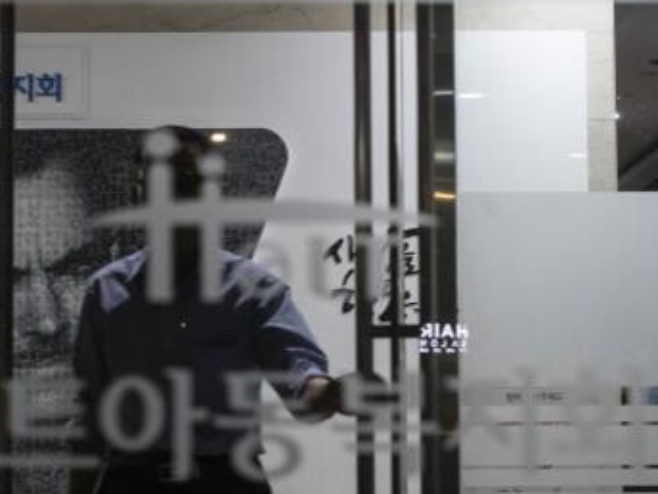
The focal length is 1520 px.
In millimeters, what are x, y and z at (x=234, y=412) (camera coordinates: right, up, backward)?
(-181, -316, -2899)

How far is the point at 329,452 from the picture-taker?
2.96 meters

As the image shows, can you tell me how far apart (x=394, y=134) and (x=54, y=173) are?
2.30 feet

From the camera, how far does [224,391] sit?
2.90 meters

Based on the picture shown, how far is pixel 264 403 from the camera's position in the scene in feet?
9.56

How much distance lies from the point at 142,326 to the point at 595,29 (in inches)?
43.8

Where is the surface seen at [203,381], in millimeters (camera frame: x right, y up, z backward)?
(-240, -258, -2906)

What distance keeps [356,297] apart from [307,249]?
0.14 meters

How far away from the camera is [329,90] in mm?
3112

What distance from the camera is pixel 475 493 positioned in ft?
10.2

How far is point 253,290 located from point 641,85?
0.97m

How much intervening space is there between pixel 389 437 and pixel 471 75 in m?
0.79

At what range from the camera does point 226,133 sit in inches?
119

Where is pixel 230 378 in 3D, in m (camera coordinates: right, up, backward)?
(-0.19, -0.25, -2.91)

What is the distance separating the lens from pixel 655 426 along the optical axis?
123 inches

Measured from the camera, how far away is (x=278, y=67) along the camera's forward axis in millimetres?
3092

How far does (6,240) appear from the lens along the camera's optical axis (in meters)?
3.08

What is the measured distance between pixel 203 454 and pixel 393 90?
85 centimetres
